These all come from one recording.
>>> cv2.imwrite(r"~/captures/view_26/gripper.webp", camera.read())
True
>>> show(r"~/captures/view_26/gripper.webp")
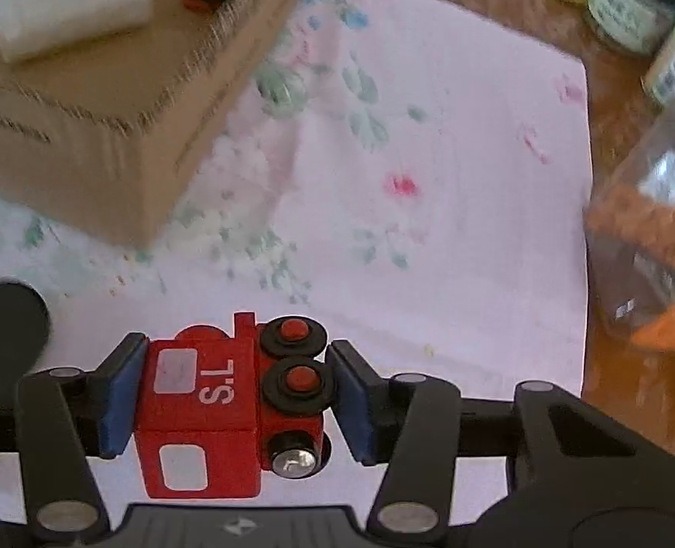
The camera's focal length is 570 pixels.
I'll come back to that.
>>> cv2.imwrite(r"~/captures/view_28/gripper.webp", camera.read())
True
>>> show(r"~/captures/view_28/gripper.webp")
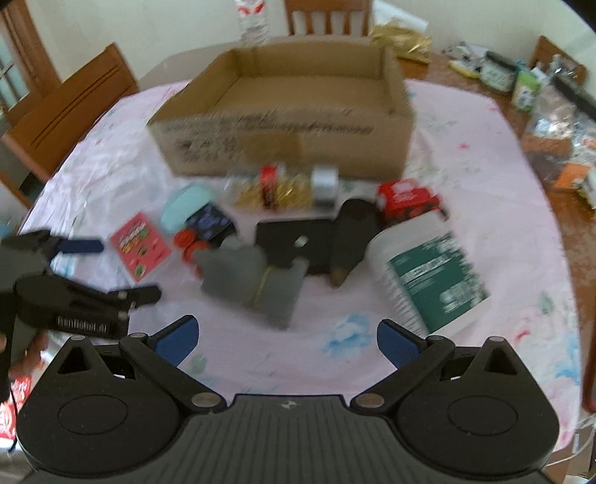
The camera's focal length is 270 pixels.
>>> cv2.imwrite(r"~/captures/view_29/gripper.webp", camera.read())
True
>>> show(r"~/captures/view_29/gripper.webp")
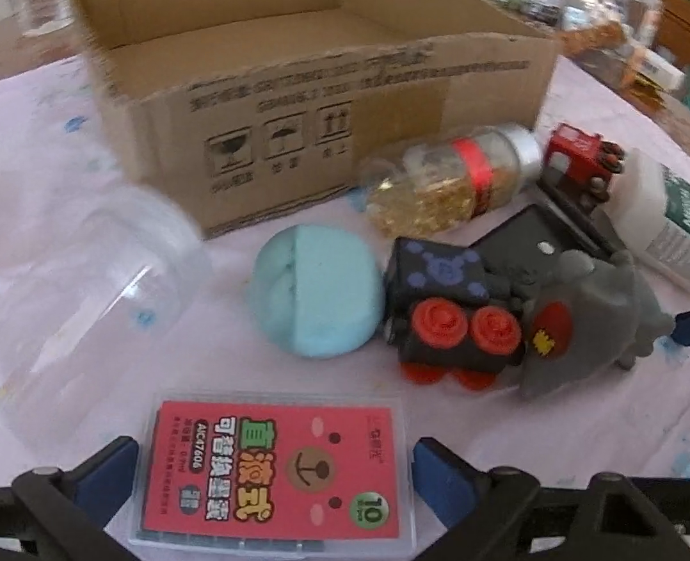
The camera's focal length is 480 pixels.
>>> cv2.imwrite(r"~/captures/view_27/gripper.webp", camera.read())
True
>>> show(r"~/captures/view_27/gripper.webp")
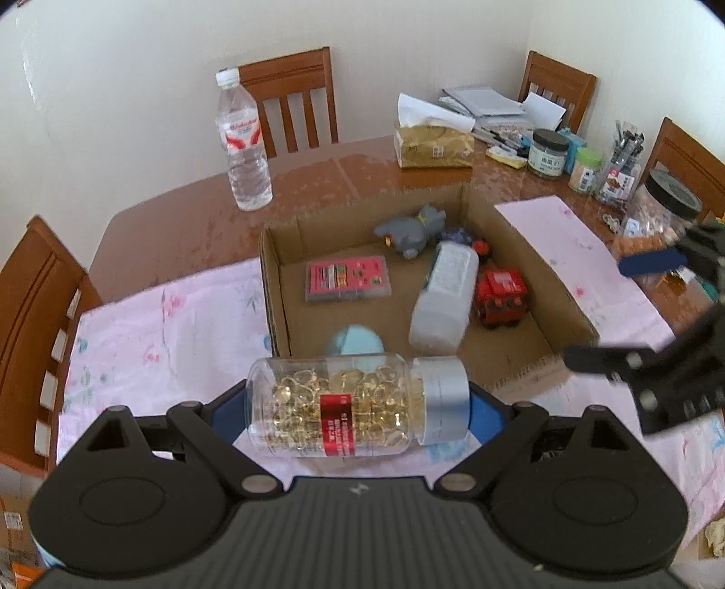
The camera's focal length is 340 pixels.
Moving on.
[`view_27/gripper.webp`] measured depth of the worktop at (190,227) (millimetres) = 481
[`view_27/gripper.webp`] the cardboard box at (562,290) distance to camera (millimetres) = 258
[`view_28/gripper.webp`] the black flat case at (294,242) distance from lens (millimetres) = 221
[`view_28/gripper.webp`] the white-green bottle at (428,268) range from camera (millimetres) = 161
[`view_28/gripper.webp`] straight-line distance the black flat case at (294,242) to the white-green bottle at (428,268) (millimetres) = 105
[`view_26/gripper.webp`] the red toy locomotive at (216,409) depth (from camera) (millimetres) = 120
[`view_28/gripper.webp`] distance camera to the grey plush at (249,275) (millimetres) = 172
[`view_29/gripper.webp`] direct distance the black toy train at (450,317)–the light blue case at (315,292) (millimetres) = 47
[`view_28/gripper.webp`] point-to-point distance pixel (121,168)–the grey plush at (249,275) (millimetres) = 282
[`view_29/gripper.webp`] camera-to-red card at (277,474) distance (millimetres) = 129
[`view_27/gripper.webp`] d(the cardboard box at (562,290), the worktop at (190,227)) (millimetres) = 510
